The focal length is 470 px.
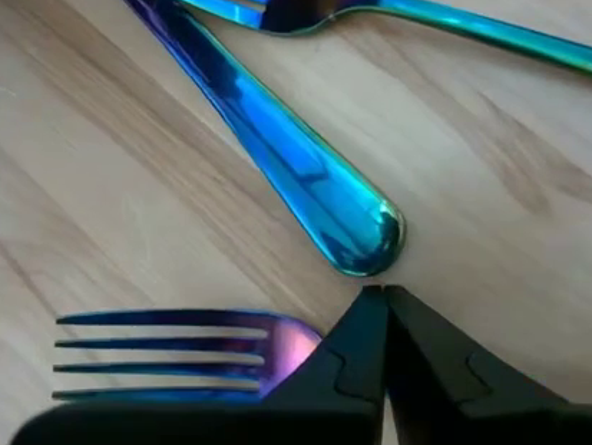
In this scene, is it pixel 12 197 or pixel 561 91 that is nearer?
pixel 561 91

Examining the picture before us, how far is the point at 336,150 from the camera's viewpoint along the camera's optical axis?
9.7 cm

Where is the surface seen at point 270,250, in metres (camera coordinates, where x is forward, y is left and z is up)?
(0.102, 0.005, -0.006)

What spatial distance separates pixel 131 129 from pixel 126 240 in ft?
0.085

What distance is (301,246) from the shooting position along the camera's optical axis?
10.0 cm

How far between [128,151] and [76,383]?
0.193ft

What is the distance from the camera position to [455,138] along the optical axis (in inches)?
3.51

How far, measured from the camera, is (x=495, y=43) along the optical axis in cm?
8.4

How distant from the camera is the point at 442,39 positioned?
8.9cm

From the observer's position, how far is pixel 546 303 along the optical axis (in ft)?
0.277

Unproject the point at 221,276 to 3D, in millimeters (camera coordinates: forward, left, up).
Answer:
(106, 16, -12)

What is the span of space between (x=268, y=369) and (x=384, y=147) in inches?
2.13

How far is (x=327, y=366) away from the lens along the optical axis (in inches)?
2.63

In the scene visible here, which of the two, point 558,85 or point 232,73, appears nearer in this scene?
point 558,85

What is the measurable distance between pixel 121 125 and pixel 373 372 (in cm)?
8.3

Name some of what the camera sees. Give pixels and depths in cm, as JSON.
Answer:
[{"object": "fork", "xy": [287, 345], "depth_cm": 10.1}]

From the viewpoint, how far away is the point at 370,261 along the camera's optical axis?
93 millimetres

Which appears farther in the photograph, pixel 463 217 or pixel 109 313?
pixel 109 313
